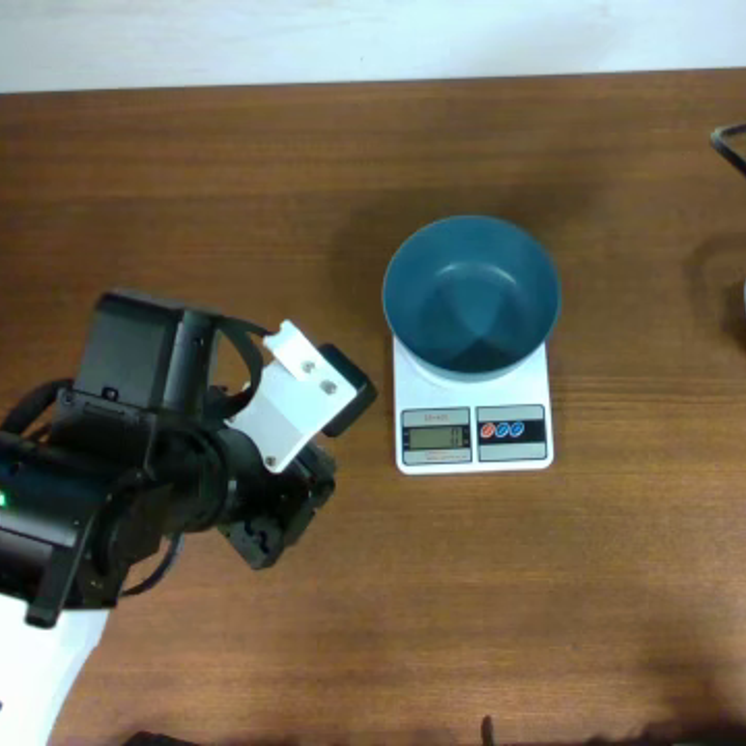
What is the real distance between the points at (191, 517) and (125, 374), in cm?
9.6
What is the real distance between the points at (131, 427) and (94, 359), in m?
0.04
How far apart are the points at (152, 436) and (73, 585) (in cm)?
8.5
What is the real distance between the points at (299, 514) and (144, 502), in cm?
13.1
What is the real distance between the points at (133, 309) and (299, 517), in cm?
16.2
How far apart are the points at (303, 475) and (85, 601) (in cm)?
16.4
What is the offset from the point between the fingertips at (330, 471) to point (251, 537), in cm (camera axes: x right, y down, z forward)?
-3.5, 2.9, -9.5
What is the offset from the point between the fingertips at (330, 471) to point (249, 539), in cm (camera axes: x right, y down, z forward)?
-3.6, 3.1, -9.4
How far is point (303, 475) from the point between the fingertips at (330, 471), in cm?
10.6
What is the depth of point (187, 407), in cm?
48.2
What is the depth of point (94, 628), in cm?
41.9
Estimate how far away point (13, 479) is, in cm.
40.1
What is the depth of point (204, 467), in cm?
50.9
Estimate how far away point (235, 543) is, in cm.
56.6
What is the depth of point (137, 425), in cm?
45.1
